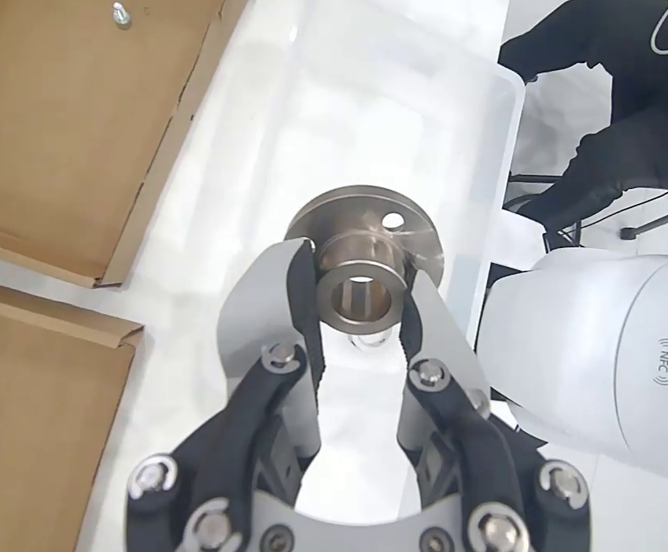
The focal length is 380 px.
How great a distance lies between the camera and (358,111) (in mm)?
373

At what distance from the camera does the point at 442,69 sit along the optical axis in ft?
1.067

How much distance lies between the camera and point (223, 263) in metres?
0.339

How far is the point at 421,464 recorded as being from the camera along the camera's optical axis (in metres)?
0.089

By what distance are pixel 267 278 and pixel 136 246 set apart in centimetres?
25.1

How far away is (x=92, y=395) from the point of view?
308 millimetres

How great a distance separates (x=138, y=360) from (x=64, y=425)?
0.243 ft

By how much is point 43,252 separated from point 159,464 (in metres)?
0.291

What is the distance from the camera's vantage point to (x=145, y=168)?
32.1 centimetres

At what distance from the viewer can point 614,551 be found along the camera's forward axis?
1.340 metres

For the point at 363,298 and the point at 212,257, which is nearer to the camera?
the point at 363,298

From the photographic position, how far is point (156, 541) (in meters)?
0.064

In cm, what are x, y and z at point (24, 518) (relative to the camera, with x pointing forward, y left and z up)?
(29.3, 25.0, -19.5)

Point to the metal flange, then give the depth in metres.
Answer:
(338, 216), 0.121 metres

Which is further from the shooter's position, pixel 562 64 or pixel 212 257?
pixel 562 64

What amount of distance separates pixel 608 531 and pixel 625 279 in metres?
1.612

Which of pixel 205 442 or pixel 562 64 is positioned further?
pixel 562 64

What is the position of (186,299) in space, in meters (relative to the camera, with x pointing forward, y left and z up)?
(0.331, 0.127, -0.020)
